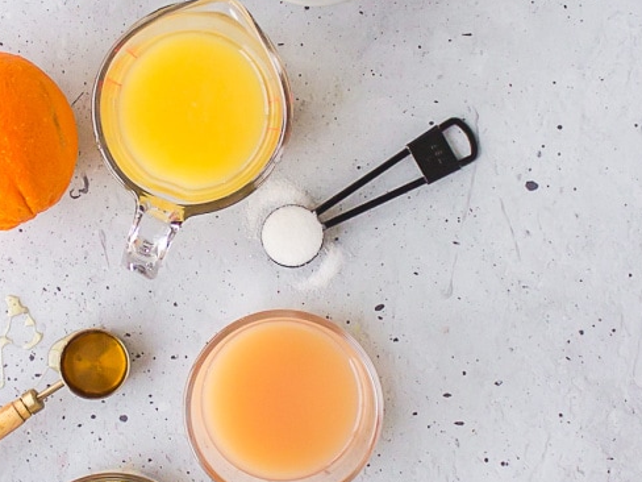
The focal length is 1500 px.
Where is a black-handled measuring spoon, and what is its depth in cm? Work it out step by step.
Pixel: (311, 225)
Edges: (266, 249), (474, 132)
Apparent size = √((474 − 266)² + (249 − 132)²) = 239 px
Real size ≈ 10.7 cm
Distance = focal length × real size / apparent size = 1500 × 10.7 / 239 = 67.2 cm
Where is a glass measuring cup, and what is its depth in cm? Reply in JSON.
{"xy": [190, 117], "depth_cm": 66.2}
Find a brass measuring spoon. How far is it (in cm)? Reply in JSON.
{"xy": [78, 372], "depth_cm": 68.4}
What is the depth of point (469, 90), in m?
0.682
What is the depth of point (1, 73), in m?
0.651
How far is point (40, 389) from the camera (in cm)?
69.6
